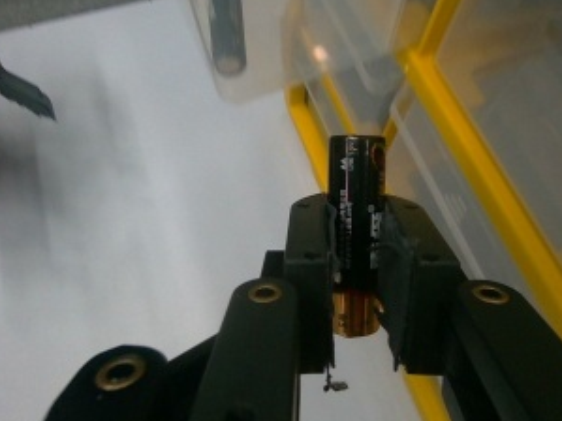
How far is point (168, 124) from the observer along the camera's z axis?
40.5 centimetres

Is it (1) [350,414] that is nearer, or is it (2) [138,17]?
(1) [350,414]

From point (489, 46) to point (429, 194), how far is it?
78 millimetres

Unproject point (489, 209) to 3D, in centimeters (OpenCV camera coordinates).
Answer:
(7.8, 0.0, 14.7)

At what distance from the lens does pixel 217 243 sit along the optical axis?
36.1 centimetres

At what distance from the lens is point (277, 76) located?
149 mm

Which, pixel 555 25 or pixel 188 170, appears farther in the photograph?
pixel 188 170

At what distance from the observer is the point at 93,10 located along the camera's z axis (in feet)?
4.275

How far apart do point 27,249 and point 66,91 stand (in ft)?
0.527

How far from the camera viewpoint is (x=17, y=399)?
32.1cm

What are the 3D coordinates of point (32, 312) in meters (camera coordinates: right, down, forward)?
(-0.199, 0.082, 0.344)

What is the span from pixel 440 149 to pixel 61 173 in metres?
0.348

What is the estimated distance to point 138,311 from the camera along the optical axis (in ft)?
1.121

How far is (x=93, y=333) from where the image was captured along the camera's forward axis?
1.103 ft

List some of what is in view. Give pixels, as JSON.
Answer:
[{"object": "battery", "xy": [358, 203]}]

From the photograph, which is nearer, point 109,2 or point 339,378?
point 339,378

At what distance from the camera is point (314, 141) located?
36.5cm

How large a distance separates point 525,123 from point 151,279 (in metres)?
0.305
